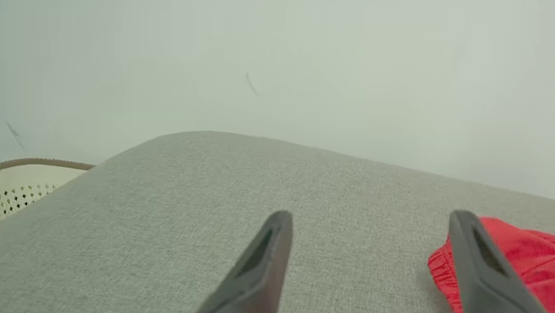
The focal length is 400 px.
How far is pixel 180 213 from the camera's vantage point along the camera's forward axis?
1.081 feet

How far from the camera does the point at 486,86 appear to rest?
55.7 cm

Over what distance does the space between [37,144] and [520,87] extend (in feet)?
2.804

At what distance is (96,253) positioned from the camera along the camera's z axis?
0.286m

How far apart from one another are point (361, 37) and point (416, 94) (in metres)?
0.118

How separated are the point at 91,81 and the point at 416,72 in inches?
21.32

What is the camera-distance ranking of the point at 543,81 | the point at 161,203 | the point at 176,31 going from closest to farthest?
1. the point at 161,203
2. the point at 543,81
3. the point at 176,31

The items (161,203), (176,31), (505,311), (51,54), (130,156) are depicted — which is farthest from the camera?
(51,54)

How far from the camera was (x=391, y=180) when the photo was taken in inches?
16.17

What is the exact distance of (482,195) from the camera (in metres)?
0.401

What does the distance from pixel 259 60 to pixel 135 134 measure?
0.269 metres

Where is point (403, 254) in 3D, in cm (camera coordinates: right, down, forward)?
(9.4, 7.3, 28.1)

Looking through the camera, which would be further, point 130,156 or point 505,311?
point 130,156

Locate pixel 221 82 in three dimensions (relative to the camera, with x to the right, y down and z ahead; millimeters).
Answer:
(-86, -116, 685)

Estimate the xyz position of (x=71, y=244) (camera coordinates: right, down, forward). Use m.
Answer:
(-0.141, 0.062, 0.298)

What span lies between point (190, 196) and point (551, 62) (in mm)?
525

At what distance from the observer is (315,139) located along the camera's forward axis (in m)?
0.664

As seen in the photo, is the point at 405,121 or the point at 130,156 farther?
the point at 405,121

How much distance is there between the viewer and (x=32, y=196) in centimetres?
82.1

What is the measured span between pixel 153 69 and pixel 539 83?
608 millimetres

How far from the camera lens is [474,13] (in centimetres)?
53.6

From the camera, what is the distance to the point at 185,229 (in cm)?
30.8

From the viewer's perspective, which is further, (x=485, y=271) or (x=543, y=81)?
(x=543, y=81)
